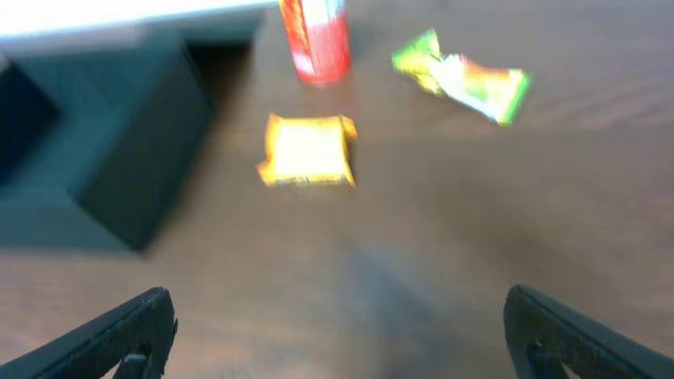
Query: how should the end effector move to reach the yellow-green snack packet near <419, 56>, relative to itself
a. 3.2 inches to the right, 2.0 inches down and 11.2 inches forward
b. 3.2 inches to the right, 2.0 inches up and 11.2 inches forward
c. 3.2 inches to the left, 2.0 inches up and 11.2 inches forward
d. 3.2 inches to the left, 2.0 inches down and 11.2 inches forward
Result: b
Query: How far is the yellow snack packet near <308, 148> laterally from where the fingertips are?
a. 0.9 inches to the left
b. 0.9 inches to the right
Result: a
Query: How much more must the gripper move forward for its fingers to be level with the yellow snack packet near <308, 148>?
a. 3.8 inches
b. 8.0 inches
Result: b
